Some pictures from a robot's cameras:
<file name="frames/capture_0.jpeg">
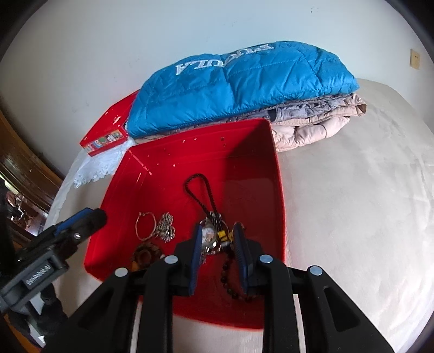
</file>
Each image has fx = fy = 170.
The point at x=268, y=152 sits 0.238 metres from the camera.
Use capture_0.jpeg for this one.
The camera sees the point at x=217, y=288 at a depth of 0.168 metres.
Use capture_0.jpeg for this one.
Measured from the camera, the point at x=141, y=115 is 0.301 metres away.
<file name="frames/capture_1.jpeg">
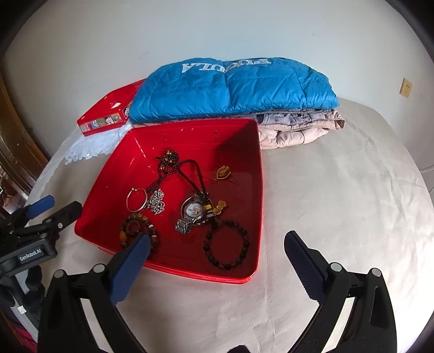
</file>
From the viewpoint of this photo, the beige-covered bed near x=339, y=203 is 0.215 metres away.
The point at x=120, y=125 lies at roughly 0.407 metres from the camera.
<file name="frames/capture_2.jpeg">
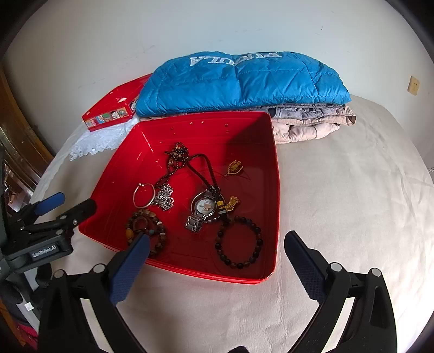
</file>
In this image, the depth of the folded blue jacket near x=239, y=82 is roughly 0.272 metres.
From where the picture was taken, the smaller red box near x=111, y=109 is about 0.373 metres away.
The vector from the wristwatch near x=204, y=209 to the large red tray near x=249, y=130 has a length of 0.152 metres.
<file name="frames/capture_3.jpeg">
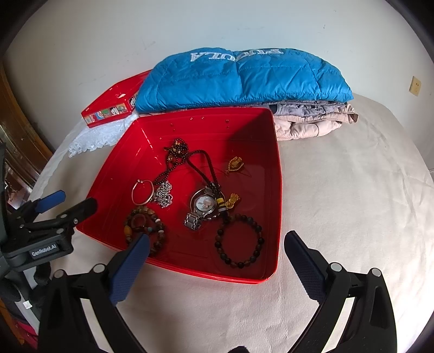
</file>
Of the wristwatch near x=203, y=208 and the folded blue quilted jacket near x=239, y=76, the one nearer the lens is the wristwatch.
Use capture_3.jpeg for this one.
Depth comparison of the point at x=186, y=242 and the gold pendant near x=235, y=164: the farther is the gold pendant near x=235, y=164.
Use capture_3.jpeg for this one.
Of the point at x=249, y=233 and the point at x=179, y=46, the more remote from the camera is the point at x=179, y=46.
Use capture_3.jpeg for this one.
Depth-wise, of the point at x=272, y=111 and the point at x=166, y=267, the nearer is the point at x=166, y=267.
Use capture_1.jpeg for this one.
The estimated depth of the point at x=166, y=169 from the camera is 0.303 metres.
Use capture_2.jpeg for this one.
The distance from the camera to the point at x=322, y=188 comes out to 0.220 metres.
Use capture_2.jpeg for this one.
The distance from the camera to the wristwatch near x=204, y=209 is 0.225 metres.
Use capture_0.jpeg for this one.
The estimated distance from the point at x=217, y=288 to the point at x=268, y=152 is 0.197 metres.
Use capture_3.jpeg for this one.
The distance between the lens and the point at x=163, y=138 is 0.319 metres.
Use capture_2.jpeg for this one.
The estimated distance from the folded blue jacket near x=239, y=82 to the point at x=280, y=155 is 0.160 metres.
